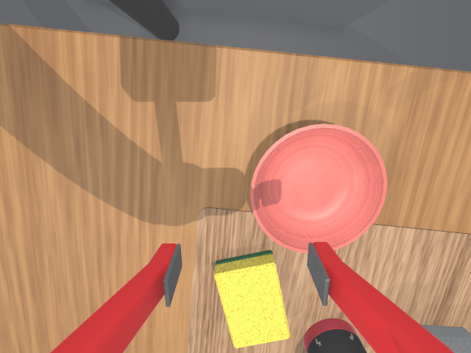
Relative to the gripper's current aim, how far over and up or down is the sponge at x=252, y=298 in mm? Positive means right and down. 11, 110
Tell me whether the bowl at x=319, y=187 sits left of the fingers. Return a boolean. False
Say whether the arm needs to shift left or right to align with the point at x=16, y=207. left
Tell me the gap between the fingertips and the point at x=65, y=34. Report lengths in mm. 225
